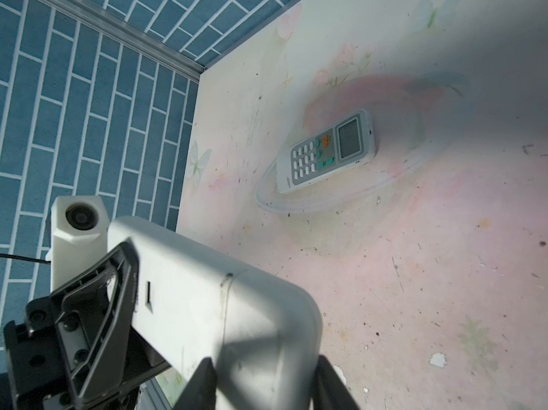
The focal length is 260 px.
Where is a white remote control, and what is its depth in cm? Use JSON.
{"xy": [340, 148], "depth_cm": 28.7}
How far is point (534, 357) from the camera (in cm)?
16.9
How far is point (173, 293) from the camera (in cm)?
10.3
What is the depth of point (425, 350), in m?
0.215
